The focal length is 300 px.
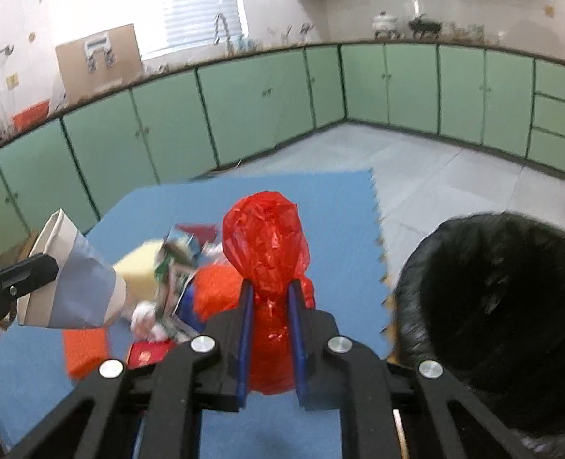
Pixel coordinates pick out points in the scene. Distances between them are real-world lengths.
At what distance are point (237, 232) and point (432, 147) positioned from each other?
2112 millimetres

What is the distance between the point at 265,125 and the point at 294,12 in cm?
139.2

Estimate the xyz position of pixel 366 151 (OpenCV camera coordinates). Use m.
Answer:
(0.580, -0.534, 1.939)

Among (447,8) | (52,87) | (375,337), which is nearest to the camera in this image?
(375,337)

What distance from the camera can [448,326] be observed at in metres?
0.391

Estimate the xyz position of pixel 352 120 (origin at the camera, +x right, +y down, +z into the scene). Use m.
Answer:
(0.639, -0.976, 2.493)

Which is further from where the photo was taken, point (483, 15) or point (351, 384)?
point (483, 15)

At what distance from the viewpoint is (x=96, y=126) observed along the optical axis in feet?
4.333

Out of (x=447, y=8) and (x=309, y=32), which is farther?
(x=309, y=32)

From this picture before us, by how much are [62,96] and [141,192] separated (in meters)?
1.619

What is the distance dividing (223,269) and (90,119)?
1.546 m

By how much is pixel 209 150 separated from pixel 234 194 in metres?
1.400

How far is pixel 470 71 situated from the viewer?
145.6cm

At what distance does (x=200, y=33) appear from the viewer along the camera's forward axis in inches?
74.67

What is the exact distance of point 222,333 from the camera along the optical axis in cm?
8.4

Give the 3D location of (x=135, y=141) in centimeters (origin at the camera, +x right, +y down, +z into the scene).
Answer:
(-84.2, -50.1, 150.4)

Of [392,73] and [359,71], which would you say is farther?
[359,71]

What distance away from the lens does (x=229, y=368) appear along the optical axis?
71 millimetres

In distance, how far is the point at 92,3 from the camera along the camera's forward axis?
127.9 cm

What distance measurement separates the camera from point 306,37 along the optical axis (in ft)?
8.002

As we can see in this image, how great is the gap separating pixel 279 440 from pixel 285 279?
175 millimetres

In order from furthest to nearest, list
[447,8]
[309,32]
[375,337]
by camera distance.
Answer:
[309,32] → [447,8] → [375,337]

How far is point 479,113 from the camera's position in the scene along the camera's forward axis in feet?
5.136
